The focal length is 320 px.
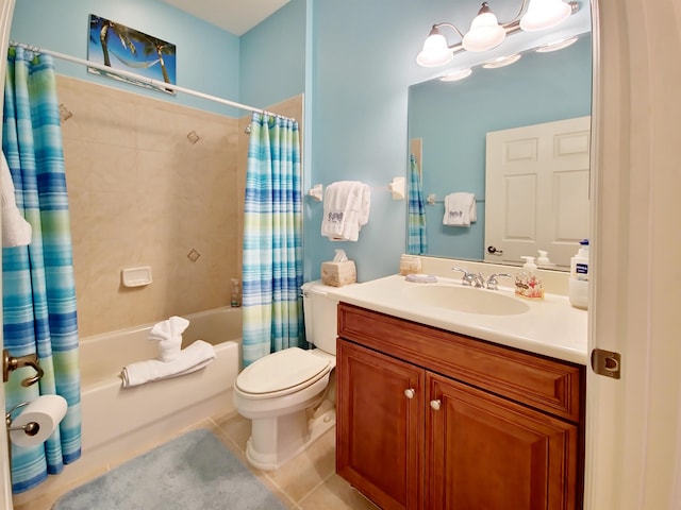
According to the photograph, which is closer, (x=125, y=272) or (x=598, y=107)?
(x=598, y=107)

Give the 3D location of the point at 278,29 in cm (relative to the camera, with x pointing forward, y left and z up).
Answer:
(227, 45, 163)

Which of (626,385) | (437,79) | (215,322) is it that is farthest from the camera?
(215,322)

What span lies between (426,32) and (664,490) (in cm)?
181

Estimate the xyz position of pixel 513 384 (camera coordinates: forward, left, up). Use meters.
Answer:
(0.82, -0.45, -0.34)

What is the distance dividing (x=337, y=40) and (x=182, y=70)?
3.94 feet

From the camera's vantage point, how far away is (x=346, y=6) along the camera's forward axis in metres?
1.91

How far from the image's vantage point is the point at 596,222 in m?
0.52

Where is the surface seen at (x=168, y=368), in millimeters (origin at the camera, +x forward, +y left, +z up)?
(1638, 891, -588)

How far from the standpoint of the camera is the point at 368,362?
3.81 ft

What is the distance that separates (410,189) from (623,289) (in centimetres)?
124

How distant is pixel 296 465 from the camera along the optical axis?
4.96 ft

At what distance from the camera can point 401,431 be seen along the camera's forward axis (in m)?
1.07

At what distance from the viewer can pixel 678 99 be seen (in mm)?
442

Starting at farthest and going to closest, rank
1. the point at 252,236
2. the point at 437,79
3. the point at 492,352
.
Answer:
1. the point at 252,236
2. the point at 437,79
3. the point at 492,352

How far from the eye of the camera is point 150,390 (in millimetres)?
1604

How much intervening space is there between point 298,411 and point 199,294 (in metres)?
1.35

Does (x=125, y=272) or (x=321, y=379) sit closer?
(x=321, y=379)

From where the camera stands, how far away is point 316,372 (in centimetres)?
152

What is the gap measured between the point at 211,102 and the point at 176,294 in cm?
152

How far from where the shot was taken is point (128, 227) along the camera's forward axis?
6.98 ft

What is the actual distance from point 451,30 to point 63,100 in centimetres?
217

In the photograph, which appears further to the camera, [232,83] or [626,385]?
[232,83]
